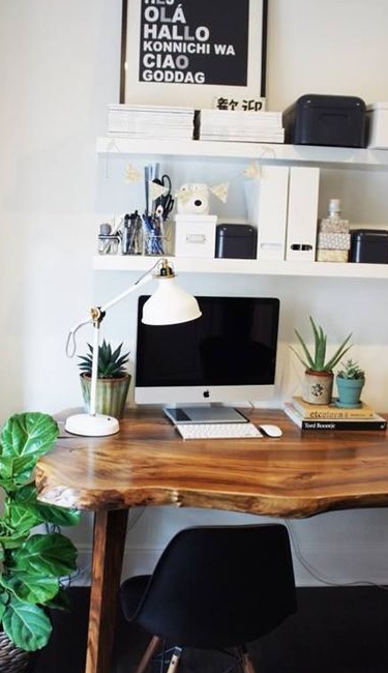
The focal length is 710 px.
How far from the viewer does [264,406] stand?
2793 mm

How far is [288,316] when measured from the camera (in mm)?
2765

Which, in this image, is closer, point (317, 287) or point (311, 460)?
point (311, 460)

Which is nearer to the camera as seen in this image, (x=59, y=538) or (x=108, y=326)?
(x=59, y=538)

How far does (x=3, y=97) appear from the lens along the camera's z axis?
2.52m

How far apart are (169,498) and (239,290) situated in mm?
1109

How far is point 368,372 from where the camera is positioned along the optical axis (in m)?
2.83

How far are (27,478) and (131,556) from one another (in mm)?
861

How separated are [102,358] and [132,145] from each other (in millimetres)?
713

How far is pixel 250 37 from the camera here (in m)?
2.54

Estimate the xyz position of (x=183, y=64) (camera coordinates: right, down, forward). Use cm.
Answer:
(-4, -95, 252)

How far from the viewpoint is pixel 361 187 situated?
2.70m

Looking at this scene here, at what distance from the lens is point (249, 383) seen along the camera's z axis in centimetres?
254

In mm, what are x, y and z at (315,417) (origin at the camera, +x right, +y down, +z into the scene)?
(422, 284, 2484)

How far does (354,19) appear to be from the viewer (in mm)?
2626

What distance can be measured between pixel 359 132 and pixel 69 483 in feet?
4.79

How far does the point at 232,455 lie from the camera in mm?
2151

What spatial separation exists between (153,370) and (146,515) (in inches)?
27.6

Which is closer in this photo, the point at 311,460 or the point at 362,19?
the point at 311,460

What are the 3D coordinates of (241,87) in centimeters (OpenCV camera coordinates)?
(17, -88, 254)

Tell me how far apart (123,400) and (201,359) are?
12.0 inches
